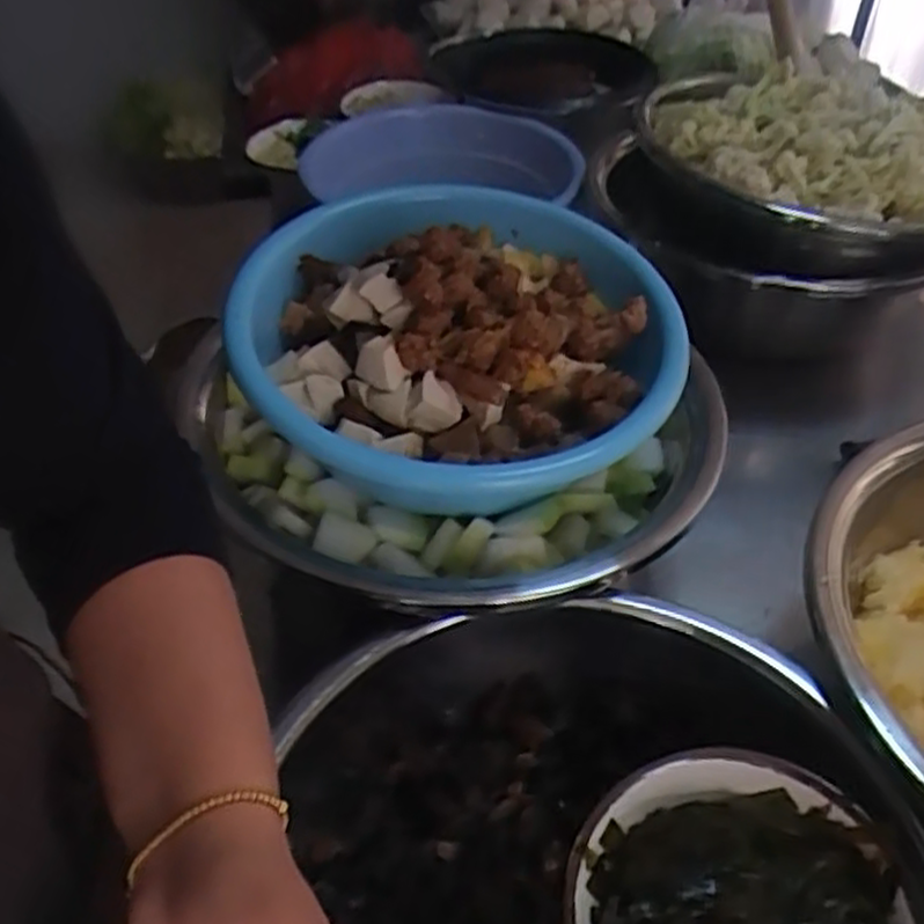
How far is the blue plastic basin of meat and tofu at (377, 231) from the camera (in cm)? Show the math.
Opposite edges: (223, 348), (688, 348)
True size ~ 36.8 cm
Apparent size = 688 - 223 = 465 px
Focal length ~ 860 px
Depth = focal length * true size / apparent size = 860 * 36.8 / 465 = 68.1 cm
